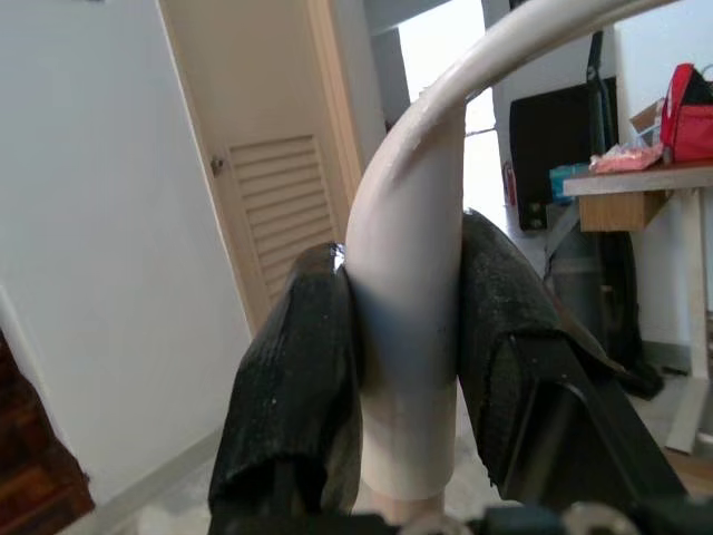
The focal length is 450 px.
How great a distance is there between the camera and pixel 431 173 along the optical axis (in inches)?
2.59

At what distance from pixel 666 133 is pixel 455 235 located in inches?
40.50

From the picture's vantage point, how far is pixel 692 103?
2.781 ft

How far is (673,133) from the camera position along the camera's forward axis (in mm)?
871

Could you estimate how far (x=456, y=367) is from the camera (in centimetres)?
8.2

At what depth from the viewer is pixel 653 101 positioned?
110.0 centimetres

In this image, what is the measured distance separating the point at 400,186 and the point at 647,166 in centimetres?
101.1

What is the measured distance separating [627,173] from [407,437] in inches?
37.87

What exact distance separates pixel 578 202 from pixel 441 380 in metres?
0.991

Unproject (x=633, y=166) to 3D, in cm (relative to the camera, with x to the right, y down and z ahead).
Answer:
(54.5, -18.6, 88.4)

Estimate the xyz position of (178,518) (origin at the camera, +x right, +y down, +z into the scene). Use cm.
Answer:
(-42.6, 61.9, 108.3)

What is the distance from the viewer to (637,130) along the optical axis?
1.078 meters

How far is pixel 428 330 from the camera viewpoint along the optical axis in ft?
0.252

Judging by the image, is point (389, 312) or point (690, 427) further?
point (690, 427)

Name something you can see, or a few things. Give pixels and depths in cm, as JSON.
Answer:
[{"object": "wooden table", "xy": [635, 195], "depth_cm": 87.1}]

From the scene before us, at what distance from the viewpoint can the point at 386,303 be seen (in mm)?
75
